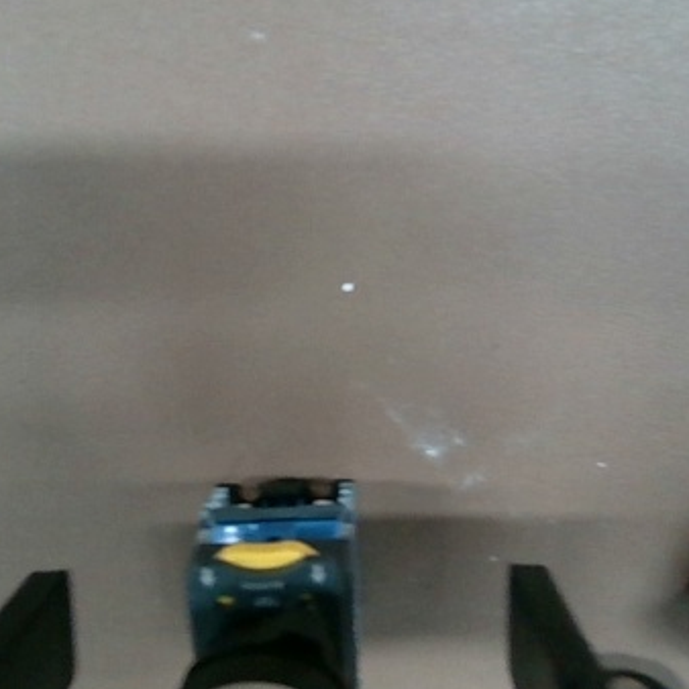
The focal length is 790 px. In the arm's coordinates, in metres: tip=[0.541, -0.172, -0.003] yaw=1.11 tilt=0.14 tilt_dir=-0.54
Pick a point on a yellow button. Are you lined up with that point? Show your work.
Yellow button: at (257, 557)
Spot straight below the gripper: (295, 571)
Error right in the image ≈ -0.003 m
Error up in the image ≈ 0.025 m
Image right, in the arm's axes = (cos(yaw), sin(yaw)) = (cos(1.11), sin(1.11)) = (0.445, 0.896)
Image up, in the arm's axes = (-sin(yaw), cos(yaw)) = (-0.896, 0.445)
Move = error right × image right + error up × image up = -0.003 × (0.445, 0.896) + 0.025 × (-0.896, 0.445) = (-0.024, 0.008) m
Goal = tip + move = (0.541, -0.172) + (-0.024, 0.008) = (0.517, -0.164) m
Distance to move = √((-0.024)² + 0.008²) = 0.025 m
Lined up (within 0.02 m)? 0.025 ≥ 0.02, so no
